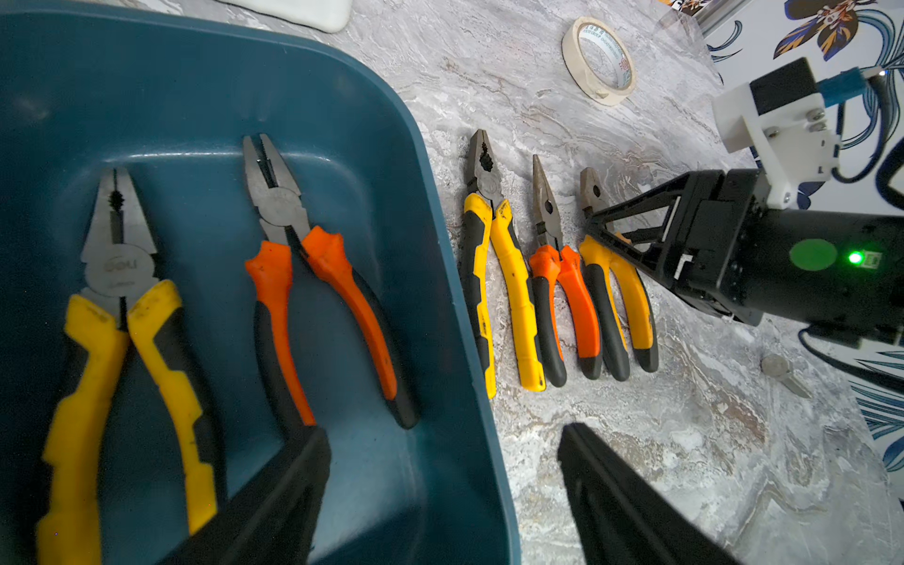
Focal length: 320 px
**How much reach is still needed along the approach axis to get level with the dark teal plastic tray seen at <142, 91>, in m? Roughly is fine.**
Approximately 0.09 meters

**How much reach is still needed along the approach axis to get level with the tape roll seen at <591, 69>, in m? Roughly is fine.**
Approximately 0.31 meters

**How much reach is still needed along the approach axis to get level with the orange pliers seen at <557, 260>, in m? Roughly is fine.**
Approximately 0.14 meters

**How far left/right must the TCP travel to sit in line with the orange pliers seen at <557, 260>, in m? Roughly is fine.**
0.08 meters right

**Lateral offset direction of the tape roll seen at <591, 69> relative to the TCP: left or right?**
Right

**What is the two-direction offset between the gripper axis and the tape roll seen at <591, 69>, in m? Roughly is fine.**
0.15 meters right, then 0.11 meters up

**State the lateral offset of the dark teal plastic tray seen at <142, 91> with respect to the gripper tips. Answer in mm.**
126 millimeters left

